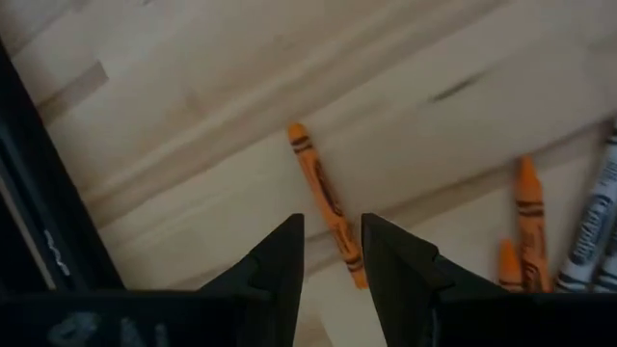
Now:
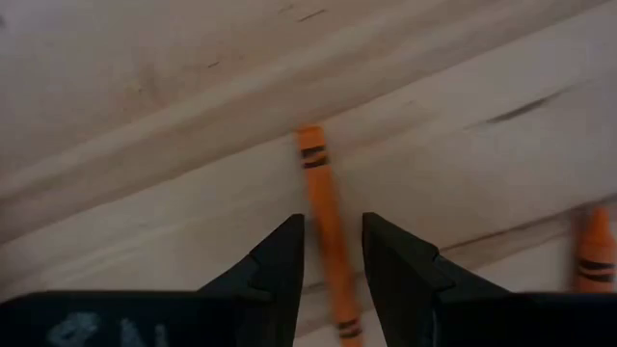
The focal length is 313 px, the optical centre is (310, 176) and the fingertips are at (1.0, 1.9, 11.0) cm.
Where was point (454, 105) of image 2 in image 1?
[402, 91]
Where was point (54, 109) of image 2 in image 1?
[136, 128]
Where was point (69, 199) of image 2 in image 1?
[149, 187]
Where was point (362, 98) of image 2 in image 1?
[331, 97]
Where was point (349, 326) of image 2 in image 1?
[354, 262]
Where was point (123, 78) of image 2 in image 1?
[175, 101]
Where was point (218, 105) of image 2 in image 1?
[236, 113]
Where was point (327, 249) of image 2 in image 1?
[323, 206]
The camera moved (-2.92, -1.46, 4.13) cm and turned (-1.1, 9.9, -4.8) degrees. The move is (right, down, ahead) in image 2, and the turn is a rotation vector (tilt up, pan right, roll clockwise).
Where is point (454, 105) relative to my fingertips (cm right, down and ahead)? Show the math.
In image 1: (402, 91)
Lens distortion: small
With the camera's turn undone = (402, 91) rotated by (1.1, -9.9, 4.8) degrees = (353, 93)
Shift in x = 353 − 454 = -101 px
Pixels from centre = 353 − 310 = 43 px
Depth = (focal length × move right − pixels from centre × move ahead) ÷ shift = (313 × (-2.92) − 43 × 4.13) ÷ (-101) = (-913.96 − 177.59) ÷ (-101) = -1091.55 ÷ (-101) = 10.8 cm
Right of the camera = (x − centre x) × depth ÷ focal length = (454 − 310) × 10.8 ÷ 313 = 5.0 cm
Down from the camera = (y − centre y) × depth ÷ focal length = (105 − 176) × 10.8 ÷ 313 = -2.4 cm
Offset = (right, down, depth) − fingertips = (5.0, -2.4, 10.8) − (1.0, 1.9, 11.0) = (4.0, -4.3, -0.2) cm
Between the fingers? no
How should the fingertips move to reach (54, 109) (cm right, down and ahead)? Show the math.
In image 1: (136, 128)
Lens distortion: small
With the camera's turn undone = (136, 128) rotated by (1.1, -9.9, 4.8) degrees = (62, 97)
Shift in y = 97 − 109 = -12 px
Pixels from centre = 97 − 176 = -79 px
Depth = (focal length × move down − pixels from centre × move ahead) ÷ shift = (313 × (-1.46) − (-79) × 4.13) ÷ (-12) = (-456.98 − (-326.27)) ÷ (-12) = -130.71 ÷ (-12) = 10.9 cm
Right of the camera = (x − centre x) × depth ÷ focal length = (54 − 310) × 10.9 ÷ 313 = -8.9 cm
Down from the camera = (y − centre y) × depth ÷ focal length = (109 − 176) × 10.9 ÷ 313 = -2.3 cm
Offset = (right, down, depth) − fingertips = (-8.9, -2.3, 10.9) − (1.0, 1.9, 11.0) = (-9.9, -4.2, -0.1) cm
Between the fingers? no
